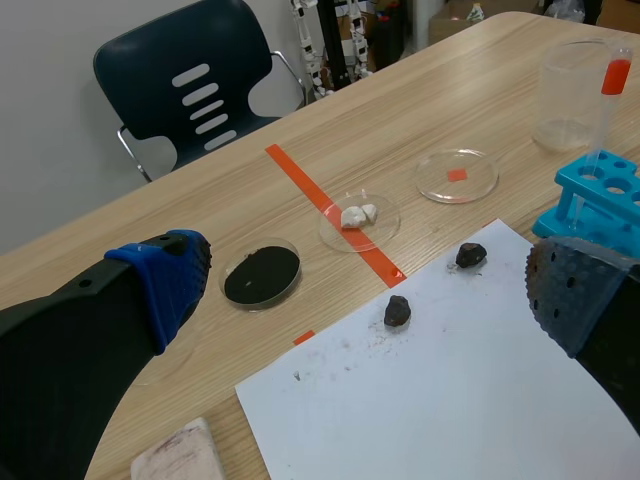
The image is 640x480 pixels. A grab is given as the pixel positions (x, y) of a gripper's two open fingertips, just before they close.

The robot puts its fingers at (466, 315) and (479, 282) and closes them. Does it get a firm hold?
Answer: No

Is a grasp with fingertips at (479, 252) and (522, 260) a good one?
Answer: No

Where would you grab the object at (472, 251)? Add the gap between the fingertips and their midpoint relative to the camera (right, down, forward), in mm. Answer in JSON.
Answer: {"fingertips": [[454, 244], [486, 273]], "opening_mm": 43, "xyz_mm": [136, 10, 365]}

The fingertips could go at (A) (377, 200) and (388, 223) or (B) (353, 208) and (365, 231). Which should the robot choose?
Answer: B

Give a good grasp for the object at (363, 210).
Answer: [[320, 229], [397, 207]]

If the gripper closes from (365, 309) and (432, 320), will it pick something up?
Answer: Yes

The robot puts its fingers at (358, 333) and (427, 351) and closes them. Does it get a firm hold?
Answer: No

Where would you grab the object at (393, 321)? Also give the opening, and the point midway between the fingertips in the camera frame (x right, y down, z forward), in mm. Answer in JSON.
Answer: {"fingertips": [[377, 309], [421, 321]], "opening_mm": 40, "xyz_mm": [65, 59, 341]}

